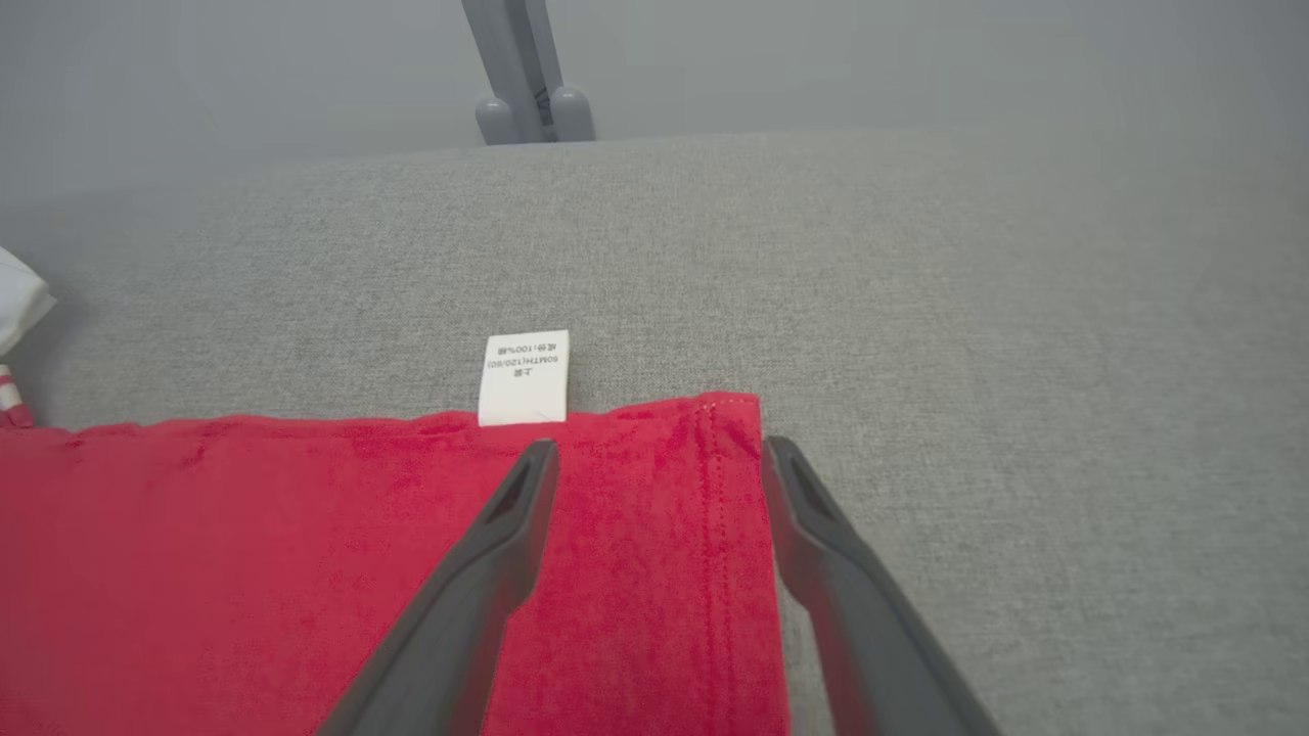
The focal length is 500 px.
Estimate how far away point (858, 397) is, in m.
0.152
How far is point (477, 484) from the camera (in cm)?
13.9
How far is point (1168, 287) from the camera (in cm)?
16.7
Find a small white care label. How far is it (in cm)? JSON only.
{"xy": [524, 376], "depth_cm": 14.8}
